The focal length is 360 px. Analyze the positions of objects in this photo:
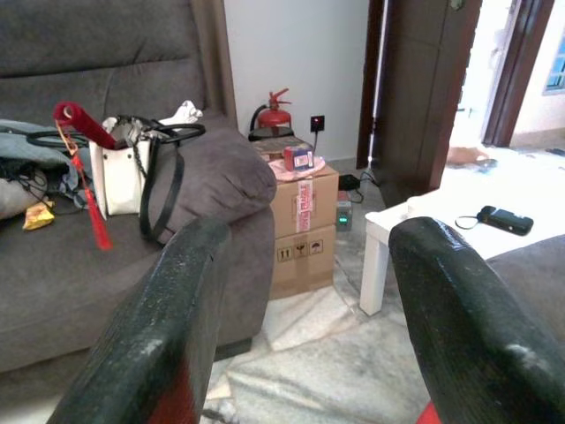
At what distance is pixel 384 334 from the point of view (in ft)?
3.468

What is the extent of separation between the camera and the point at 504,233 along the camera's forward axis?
2.955 ft

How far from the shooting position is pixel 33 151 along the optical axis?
80.7cm

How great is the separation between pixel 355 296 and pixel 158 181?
738 mm

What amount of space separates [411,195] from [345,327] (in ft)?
1.762

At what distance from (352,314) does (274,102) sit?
995 mm

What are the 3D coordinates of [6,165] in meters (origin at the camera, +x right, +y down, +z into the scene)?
(-0.611, -0.107, 0.780)

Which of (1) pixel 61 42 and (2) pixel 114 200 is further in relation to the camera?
(1) pixel 61 42

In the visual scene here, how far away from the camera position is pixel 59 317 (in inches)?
27.75

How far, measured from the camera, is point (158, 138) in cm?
83.6

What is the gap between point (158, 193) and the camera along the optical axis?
0.762 meters

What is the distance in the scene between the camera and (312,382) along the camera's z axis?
0.927 metres

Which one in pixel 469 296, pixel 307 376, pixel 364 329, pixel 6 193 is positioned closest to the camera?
pixel 469 296

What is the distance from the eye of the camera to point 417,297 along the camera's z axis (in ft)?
0.279

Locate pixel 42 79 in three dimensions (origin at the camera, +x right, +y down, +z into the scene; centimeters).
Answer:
(-68.7, -38.1, 100.6)

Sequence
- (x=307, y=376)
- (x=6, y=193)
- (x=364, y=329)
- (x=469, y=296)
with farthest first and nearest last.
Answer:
(x=364, y=329) → (x=307, y=376) → (x=6, y=193) → (x=469, y=296)

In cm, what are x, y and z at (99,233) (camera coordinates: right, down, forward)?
(-34.2, 3.6, 65.5)

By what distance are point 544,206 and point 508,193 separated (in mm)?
98

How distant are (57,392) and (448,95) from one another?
1.247 metres

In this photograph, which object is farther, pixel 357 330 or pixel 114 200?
pixel 357 330

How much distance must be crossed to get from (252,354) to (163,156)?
58.6cm

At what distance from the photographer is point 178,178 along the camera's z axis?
2.465ft

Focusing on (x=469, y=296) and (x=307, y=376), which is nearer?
(x=469, y=296)
